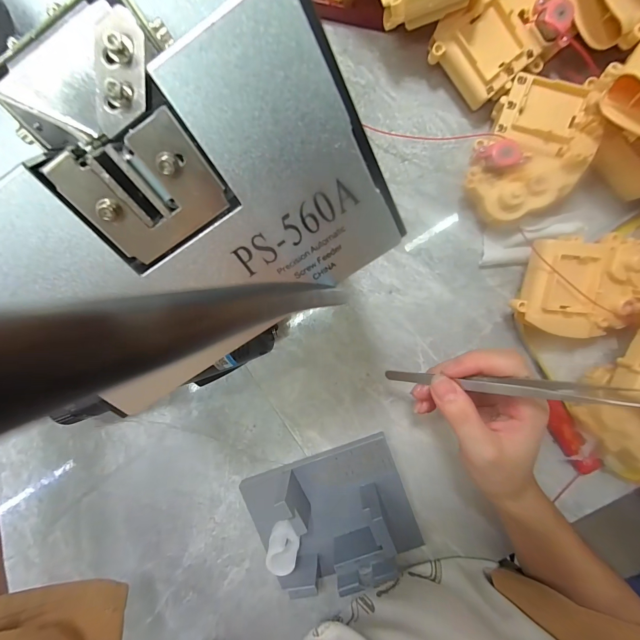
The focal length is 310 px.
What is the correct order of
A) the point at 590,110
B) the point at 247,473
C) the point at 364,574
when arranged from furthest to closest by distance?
the point at 247,473 → the point at 364,574 → the point at 590,110

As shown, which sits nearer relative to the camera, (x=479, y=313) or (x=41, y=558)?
(x=479, y=313)

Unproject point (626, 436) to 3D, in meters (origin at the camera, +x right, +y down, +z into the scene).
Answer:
(0.234, 0.089, 0.236)

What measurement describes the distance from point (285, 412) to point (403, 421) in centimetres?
10.7

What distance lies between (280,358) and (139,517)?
208mm

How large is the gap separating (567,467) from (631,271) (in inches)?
6.81

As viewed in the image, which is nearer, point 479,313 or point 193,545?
point 479,313

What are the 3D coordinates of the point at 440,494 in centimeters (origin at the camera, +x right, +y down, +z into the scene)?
(10.9, 15.8, 28.0)

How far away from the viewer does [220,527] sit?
29.4 cm

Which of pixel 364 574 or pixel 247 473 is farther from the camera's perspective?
pixel 247 473

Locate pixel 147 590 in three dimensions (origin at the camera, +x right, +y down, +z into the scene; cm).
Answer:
(-16.8, 26.5, 30.2)

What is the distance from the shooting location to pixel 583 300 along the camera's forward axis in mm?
225

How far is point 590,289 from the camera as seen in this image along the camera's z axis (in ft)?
0.73

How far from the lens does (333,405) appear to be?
0.907ft

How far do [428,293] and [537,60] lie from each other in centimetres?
18.6

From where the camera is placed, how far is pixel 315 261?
104mm

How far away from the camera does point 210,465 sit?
28.8cm

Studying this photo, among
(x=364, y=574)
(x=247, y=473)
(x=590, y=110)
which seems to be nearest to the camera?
(x=590, y=110)

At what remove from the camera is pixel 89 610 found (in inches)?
8.49

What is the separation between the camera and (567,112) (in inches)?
8.59

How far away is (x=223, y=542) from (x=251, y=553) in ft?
0.09

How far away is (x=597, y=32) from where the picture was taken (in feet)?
0.68

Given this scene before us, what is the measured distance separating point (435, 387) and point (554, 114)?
0.693 feet
